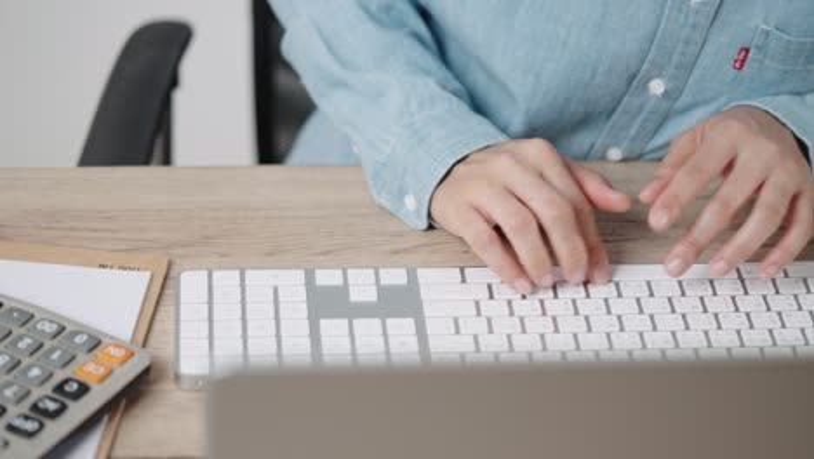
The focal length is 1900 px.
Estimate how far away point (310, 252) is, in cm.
133.2
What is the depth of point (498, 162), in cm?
134.3
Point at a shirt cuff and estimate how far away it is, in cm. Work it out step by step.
Position in the image: (427, 160)
Edges: (380, 204), (475, 113)
Span in the image = √((475 - 380)² + (204 - 113)²) = 132 px
True span ≈ 9.7 cm
Distance from the camera = focal length × true span / span in the image = 1900 × 9.7 / 132 = 139.6 cm
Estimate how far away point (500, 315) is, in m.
1.27
